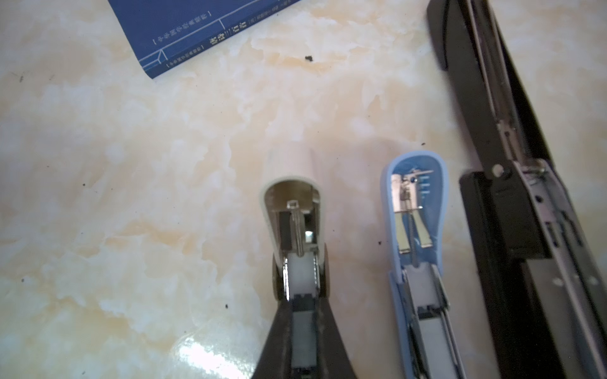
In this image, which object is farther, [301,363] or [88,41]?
[88,41]

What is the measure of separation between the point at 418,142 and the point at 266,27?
0.147 meters

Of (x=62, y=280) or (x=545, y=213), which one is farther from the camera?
(x=62, y=280)

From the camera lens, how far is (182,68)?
169 mm

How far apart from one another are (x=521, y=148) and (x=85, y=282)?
255 millimetres

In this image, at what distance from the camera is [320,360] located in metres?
0.063

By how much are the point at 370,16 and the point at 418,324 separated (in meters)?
0.205

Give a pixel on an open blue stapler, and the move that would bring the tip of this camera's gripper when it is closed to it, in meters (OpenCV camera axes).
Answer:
[415,196], offset (0.058, -0.047, 0.012)

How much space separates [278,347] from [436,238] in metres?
0.085

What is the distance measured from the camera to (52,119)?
0.162 metres

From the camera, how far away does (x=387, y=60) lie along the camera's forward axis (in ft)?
0.526

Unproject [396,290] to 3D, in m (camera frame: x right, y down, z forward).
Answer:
(0.050, 0.050, 0.113)

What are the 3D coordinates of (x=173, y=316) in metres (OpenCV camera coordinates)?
(-0.073, 0.068, 0.121)

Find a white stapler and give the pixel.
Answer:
(291, 196)

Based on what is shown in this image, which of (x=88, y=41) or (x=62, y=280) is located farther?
(x=88, y=41)

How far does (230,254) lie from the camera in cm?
12.9

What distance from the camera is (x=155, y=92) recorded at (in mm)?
164

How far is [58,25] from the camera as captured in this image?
0.189 meters

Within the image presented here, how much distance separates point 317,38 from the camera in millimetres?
170
